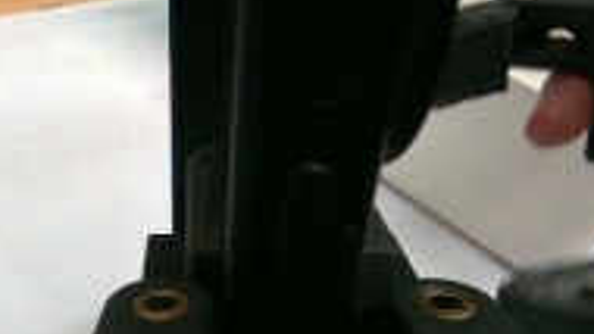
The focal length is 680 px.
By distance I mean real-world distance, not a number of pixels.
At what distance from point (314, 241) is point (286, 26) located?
2.1cm

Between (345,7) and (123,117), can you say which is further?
(123,117)

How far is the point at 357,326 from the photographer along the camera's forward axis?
0.079m

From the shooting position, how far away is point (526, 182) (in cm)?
34.9

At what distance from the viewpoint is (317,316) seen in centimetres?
6.9

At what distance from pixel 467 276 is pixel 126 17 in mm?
288

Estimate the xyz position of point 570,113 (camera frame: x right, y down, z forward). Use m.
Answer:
(0.067, -0.013, 0.181)

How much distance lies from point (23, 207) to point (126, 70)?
0.481 feet

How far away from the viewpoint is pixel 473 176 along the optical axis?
0.366m

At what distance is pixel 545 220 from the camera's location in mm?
351

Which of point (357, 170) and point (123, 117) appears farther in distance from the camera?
point (123, 117)

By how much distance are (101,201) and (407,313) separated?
262 millimetres

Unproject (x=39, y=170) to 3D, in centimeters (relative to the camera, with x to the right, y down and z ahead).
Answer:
(-12.7, 0.1, 31.8)

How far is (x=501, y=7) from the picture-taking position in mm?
174

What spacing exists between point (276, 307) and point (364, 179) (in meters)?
0.016

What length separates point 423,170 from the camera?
1.255 ft

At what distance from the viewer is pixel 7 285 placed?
25.9 cm

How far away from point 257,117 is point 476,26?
12.5cm

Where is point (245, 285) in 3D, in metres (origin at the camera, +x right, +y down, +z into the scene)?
(-0.005, 0.012, 0.068)

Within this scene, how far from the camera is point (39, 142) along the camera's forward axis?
0.335m
